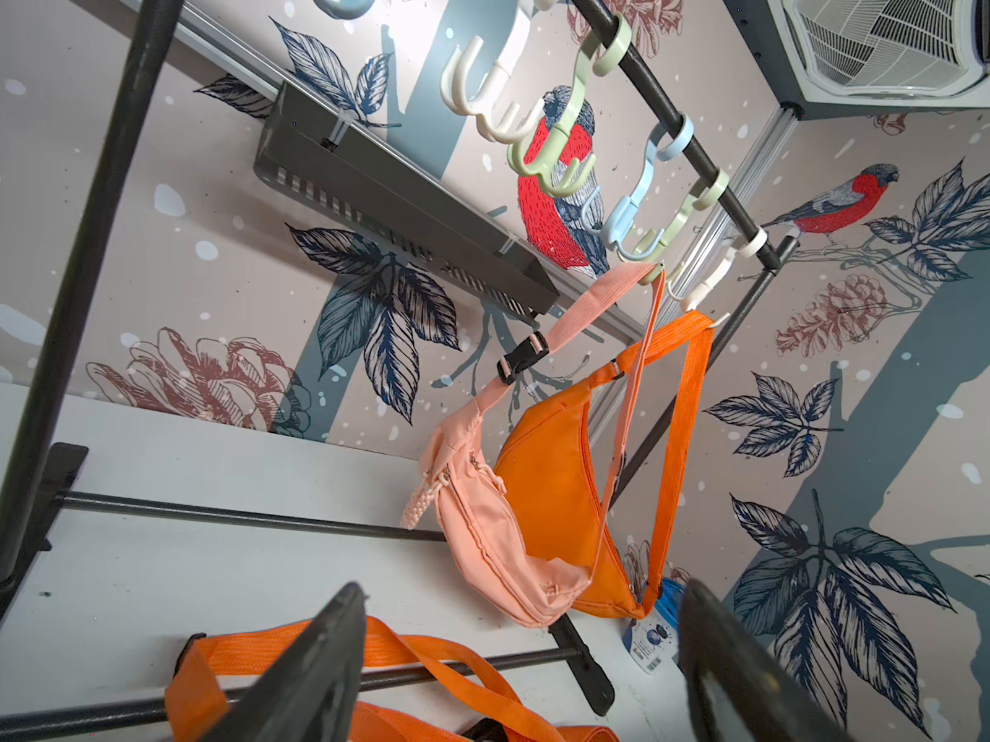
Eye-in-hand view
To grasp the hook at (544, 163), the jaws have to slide right.
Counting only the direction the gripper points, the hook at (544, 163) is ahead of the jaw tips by 12 inches.
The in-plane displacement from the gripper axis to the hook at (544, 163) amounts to 1 inch to the right and 3 inches up.
